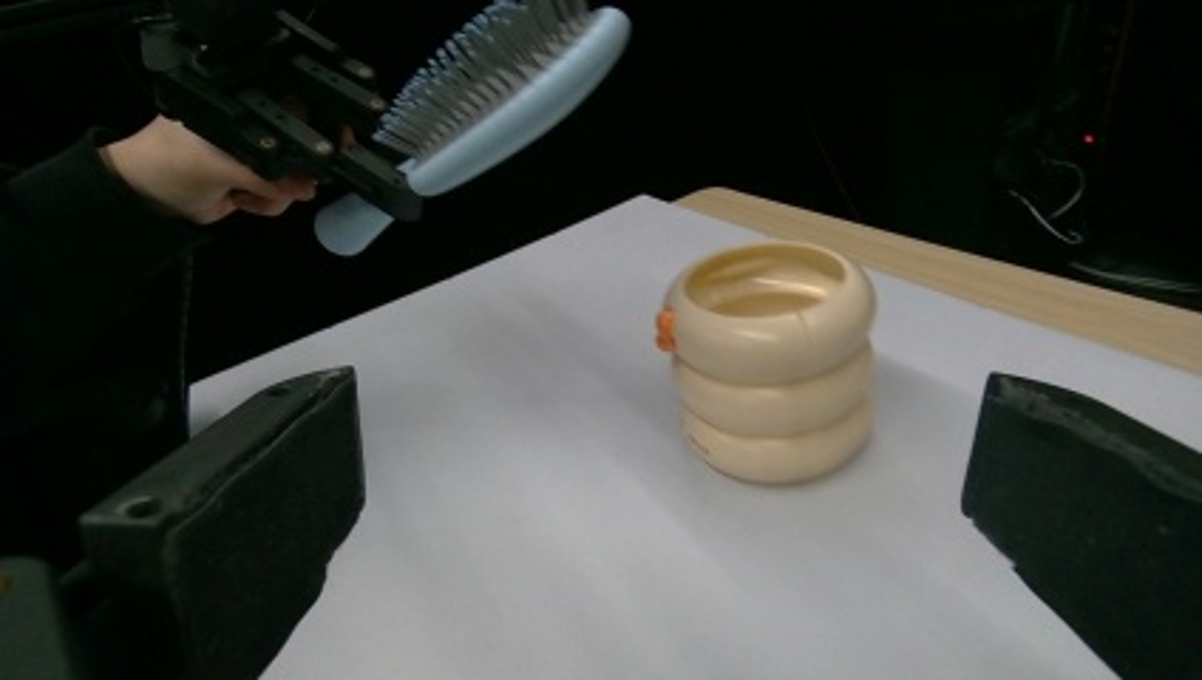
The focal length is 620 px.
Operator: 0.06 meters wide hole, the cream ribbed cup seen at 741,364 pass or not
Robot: No.
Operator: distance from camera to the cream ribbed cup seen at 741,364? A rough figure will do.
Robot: It's 28 centimeters away.
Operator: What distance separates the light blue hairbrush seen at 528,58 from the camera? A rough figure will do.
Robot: About 21 centimeters from the camera.
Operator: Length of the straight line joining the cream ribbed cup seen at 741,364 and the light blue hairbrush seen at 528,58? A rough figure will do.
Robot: Just about 15 centimeters.
